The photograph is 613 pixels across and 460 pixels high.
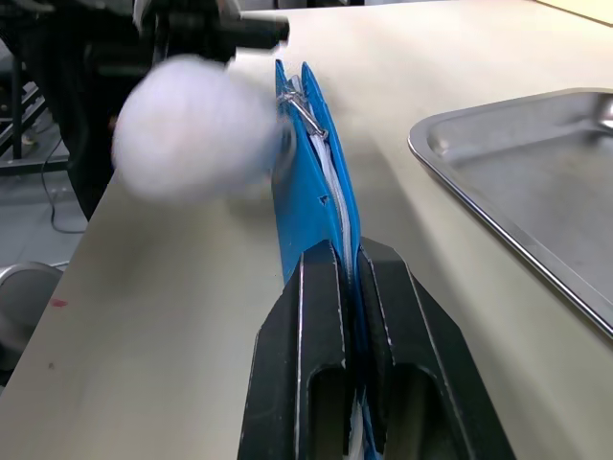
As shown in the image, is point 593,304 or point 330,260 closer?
point 330,260

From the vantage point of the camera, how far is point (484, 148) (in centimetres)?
28.1

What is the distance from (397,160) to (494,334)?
14.2 cm

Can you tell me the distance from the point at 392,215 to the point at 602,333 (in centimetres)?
11.0

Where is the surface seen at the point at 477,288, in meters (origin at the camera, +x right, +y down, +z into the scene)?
(0.080, 0.028, 0.174)

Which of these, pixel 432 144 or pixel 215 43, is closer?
pixel 215 43

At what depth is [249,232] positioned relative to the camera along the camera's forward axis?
0.698ft

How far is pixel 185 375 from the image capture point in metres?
0.147

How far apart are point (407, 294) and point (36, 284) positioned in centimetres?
37.5

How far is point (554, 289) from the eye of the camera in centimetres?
17.2

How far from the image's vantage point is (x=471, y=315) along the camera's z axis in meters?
0.163

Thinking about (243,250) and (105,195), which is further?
(105,195)

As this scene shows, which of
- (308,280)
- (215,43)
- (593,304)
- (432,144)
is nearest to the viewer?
(308,280)

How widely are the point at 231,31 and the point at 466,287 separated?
19.1 centimetres

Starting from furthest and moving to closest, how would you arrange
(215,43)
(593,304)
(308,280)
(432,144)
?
1. (432,144)
2. (215,43)
3. (593,304)
4. (308,280)

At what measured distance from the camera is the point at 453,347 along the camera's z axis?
0.202 feet

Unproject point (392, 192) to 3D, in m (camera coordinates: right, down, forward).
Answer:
(0.054, -0.022, 0.234)

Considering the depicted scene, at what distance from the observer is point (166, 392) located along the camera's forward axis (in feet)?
0.466

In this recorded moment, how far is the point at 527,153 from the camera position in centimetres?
27.7

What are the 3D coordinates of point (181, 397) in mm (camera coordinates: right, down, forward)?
(-47, 64, 140)

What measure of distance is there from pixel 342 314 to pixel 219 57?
0.211 meters

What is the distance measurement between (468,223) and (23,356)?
225 mm

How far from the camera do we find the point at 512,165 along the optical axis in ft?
0.866
